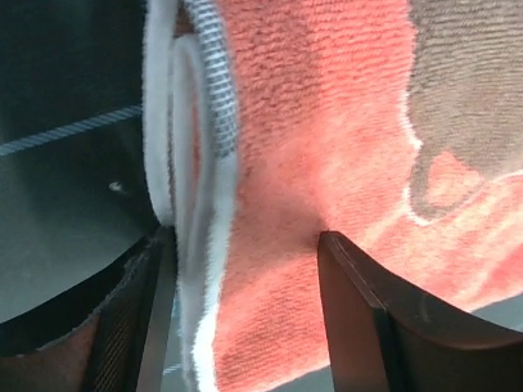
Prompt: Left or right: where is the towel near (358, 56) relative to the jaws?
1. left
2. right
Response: 2. right

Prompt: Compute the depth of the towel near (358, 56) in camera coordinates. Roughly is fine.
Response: 4 in

